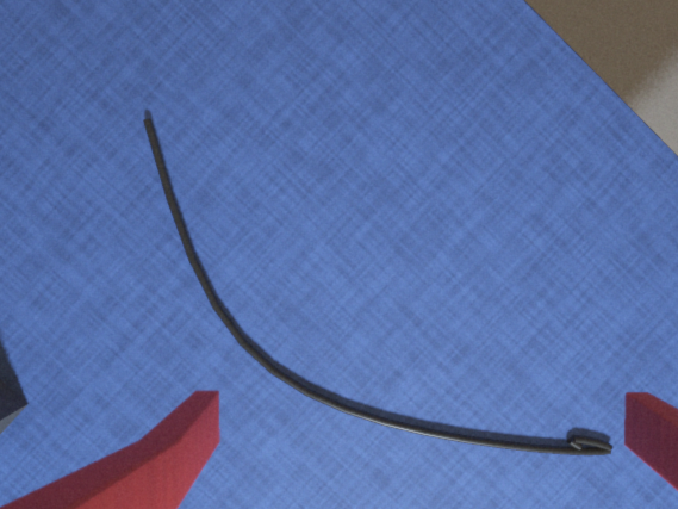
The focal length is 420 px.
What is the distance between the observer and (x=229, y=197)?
275 millimetres

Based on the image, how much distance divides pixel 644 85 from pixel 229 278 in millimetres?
1060

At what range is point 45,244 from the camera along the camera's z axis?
0.924ft

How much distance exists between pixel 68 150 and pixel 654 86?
1.131 metres

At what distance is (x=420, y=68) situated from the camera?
0.263m

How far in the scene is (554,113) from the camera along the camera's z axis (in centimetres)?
26.3

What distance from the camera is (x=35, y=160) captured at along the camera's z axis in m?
0.276

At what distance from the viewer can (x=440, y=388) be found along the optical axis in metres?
0.283

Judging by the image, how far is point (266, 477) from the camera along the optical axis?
29.3 centimetres

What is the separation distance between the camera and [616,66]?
89.0 cm

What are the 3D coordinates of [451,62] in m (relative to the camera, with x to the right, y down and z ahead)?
(0.074, -0.126, 0.262)

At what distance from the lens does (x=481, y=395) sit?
0.929 ft

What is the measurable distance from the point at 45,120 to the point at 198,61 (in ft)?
0.344

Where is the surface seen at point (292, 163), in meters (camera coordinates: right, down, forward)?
(-0.030, -0.060, 0.272)

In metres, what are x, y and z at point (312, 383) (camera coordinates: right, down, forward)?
(-0.017, 0.085, 0.286)
